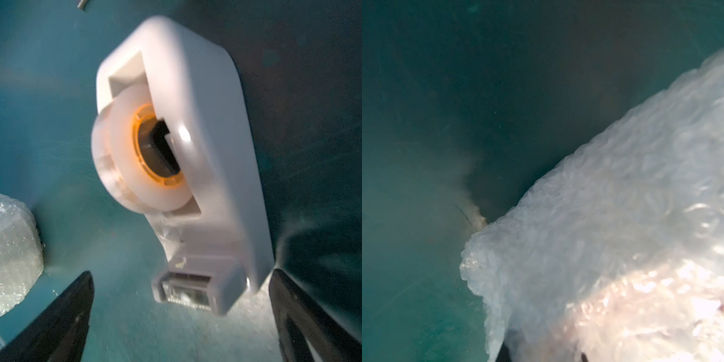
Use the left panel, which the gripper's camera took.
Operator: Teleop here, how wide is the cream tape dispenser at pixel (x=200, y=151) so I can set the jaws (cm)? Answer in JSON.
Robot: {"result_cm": 7.1}
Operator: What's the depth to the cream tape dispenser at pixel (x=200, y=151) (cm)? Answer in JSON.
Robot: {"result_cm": 7.2}
